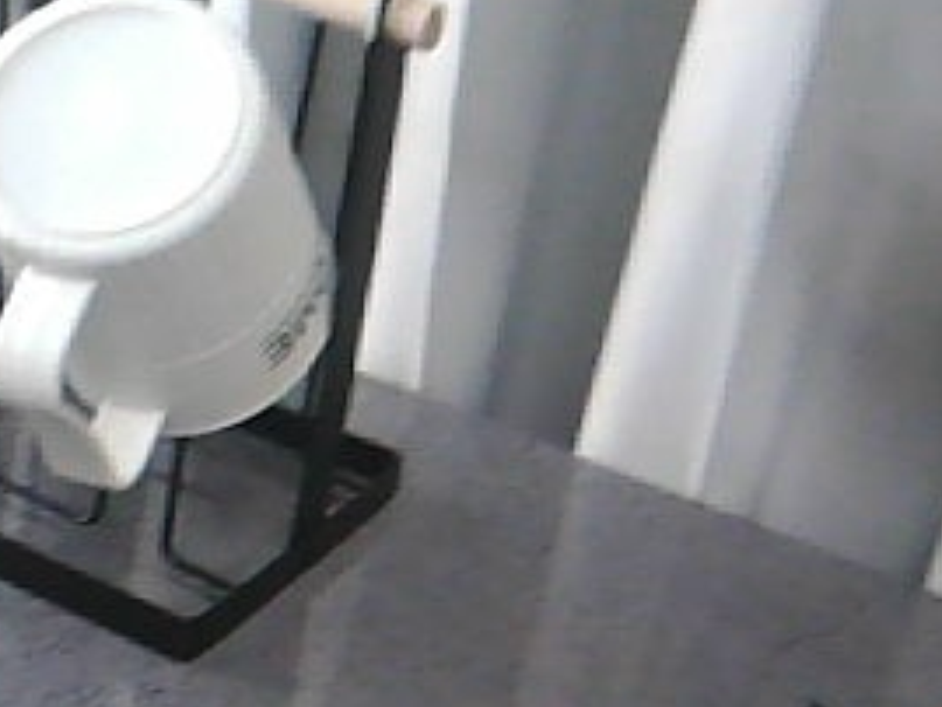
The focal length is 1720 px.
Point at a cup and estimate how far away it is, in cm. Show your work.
Pixel: (131, 180)
Edge pixels: (35, 15), (205, 429)
Span in pixels = sqrt((205 - 35)**2 + (429 - 15)**2) = 448 px
Real span ~ 11.6 cm
Depth = focal length * real span / span in pixels = 1720 * 11.6 / 448 = 44.5 cm
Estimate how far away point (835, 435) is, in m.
0.633
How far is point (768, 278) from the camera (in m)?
0.594
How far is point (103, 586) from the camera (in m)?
0.485
